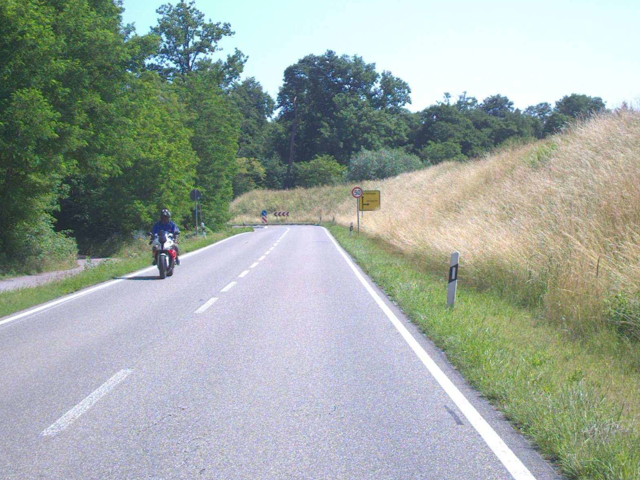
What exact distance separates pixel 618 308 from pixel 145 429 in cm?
824

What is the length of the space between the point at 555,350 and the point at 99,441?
679 centimetres

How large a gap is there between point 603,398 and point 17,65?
3877cm

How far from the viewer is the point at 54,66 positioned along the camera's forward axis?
46.8 metres

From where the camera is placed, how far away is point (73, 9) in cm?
5327

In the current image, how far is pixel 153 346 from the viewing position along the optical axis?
51.6ft

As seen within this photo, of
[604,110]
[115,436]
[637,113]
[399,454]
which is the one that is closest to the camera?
[399,454]

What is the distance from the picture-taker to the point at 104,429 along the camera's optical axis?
9737 mm

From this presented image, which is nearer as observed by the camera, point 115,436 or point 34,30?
point 115,436

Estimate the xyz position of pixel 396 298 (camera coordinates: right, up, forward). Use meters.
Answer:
(1.35, -1.03, 24.55)

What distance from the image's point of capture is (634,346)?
1455cm

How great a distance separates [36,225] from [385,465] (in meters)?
46.0

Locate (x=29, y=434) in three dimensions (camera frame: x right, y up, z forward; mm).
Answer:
(-1978, -1313, 9469)

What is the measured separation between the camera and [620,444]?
8.18 m

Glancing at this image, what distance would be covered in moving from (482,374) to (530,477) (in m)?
4.71

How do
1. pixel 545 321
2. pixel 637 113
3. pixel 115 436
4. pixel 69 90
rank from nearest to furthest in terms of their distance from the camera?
pixel 115 436 < pixel 545 321 < pixel 637 113 < pixel 69 90

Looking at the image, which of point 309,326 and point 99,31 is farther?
point 99,31

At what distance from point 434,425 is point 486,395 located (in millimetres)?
1794

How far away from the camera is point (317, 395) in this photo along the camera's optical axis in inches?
458

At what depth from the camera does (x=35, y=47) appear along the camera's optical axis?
45.7 metres

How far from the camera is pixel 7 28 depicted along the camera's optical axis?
1787 inches

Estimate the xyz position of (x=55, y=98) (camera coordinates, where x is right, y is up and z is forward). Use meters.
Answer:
(-8.61, 4.58, 45.14)

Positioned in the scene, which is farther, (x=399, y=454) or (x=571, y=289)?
(x=571, y=289)
